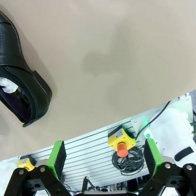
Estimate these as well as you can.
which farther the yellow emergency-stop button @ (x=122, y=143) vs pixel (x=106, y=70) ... yellow emergency-stop button @ (x=122, y=143)
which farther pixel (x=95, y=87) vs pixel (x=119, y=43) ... pixel (x=95, y=87)
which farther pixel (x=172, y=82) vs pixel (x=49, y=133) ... pixel (x=49, y=133)
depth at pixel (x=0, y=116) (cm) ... 35.6
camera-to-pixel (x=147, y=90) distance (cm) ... 31.6
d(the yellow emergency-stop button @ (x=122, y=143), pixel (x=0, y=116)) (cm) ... 40.2
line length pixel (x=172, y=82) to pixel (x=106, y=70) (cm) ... 15.4
